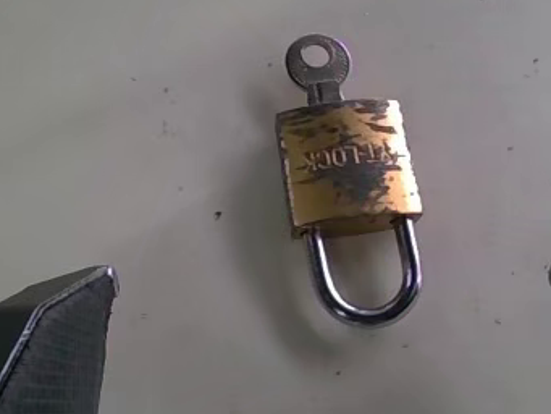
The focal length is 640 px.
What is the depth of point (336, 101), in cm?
12.1
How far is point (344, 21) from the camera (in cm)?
13.7
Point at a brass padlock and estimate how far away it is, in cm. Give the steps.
Position in the image: (351, 183)
Opposite edges: (287, 189), (411, 169)
Size in pixels = √((411 − 287)² + (189 − 169)²) = 126 px
Real size ≈ 2.3 cm
Depth = focal length × real size ÷ size in pixels = 640 × 2.3 ÷ 126 = 11.7 cm
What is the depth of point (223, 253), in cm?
12.0
